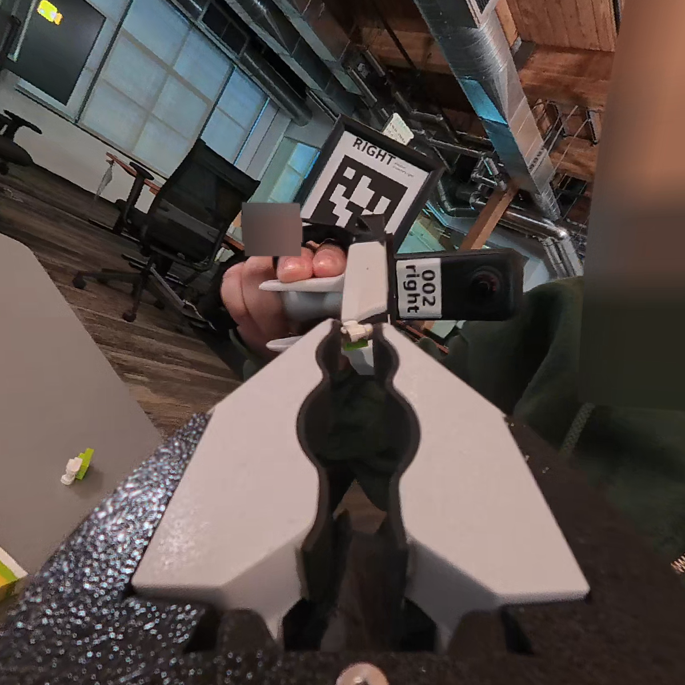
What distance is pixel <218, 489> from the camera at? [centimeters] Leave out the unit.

7.7

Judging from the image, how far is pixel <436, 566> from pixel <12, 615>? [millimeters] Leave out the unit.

58

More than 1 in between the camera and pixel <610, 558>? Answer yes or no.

yes

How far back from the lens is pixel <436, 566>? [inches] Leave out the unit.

2.6

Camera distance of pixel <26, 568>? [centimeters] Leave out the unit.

16.2

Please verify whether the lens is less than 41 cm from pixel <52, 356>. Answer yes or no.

yes

